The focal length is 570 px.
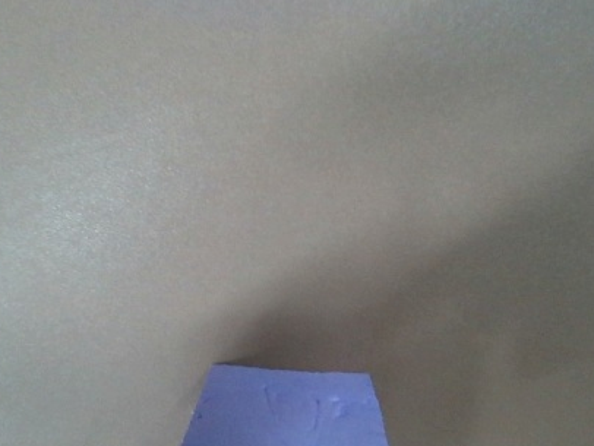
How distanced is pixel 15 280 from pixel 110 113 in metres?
0.071

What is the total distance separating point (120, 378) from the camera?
208mm

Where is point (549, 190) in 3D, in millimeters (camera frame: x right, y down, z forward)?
(83, -10, 190)

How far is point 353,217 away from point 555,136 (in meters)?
0.070

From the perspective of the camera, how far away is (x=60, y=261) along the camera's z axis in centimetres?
20.2

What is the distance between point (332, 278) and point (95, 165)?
9.0 centimetres

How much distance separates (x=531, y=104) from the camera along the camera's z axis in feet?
0.611

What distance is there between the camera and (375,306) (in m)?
0.199

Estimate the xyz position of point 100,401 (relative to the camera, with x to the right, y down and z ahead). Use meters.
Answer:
(-0.075, 0.068, 0.210)

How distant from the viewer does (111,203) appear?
19.8cm

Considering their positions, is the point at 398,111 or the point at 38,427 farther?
the point at 38,427

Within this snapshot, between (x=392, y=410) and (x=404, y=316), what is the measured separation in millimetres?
36

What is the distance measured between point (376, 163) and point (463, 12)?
53mm

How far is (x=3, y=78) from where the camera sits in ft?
0.633

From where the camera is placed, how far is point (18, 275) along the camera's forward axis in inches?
8.01

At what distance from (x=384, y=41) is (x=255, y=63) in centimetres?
4.2

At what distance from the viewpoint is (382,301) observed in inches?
7.80

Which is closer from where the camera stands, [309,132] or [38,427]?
[309,132]

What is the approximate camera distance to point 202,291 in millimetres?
201

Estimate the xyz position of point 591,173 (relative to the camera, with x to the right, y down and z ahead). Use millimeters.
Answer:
(97, -16, 189)

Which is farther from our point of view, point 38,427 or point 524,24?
point 38,427
